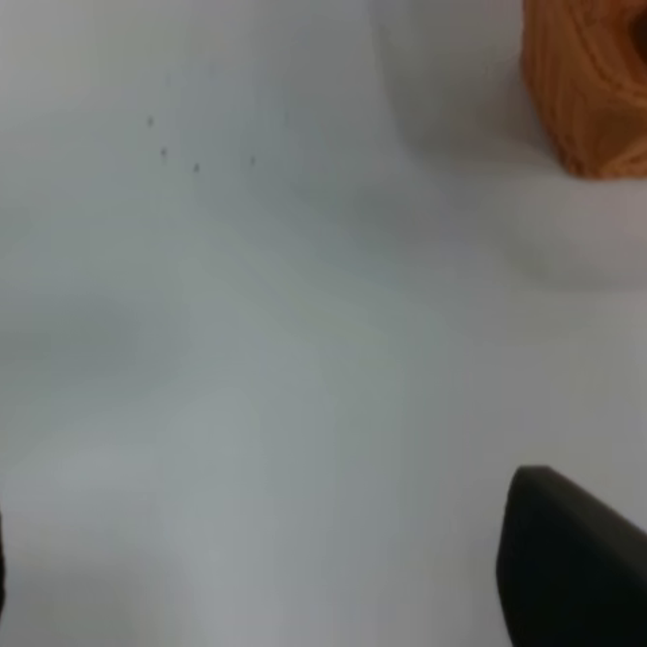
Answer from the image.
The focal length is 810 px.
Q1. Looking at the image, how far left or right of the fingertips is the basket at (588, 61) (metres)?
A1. right by 0.173

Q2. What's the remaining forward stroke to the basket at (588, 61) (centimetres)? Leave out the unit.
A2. 31.9

